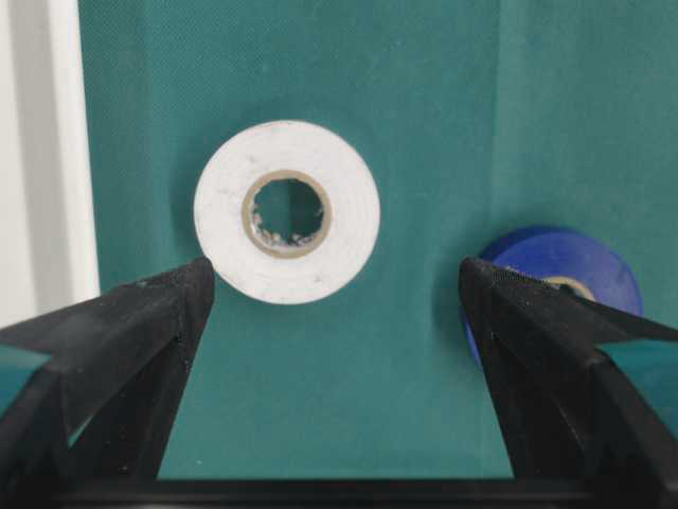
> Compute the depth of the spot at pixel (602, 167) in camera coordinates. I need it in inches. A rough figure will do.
It's roughly 12 in from the lens.
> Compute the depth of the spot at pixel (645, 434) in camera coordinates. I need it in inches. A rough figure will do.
It's roughly 3 in from the lens.
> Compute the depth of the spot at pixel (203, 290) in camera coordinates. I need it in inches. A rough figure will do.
It's roughly 6 in from the lens.
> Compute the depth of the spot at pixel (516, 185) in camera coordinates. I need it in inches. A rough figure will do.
It's roughly 12 in from the lens.
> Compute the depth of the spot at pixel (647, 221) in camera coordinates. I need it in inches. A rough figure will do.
It's roughly 12 in from the lens.
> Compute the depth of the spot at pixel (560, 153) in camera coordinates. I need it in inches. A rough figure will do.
It's roughly 12 in from the lens.
